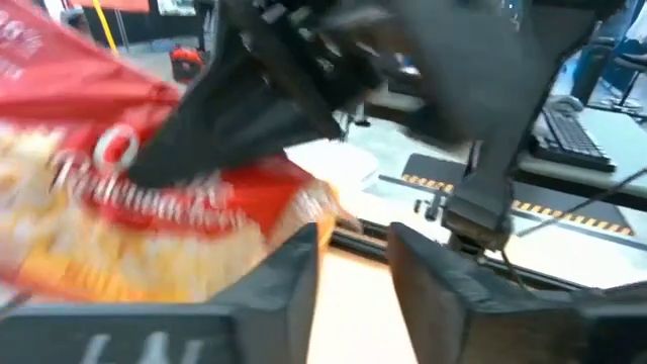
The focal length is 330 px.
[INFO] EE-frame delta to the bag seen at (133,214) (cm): left 8.7; up 0.1; forward 2.1
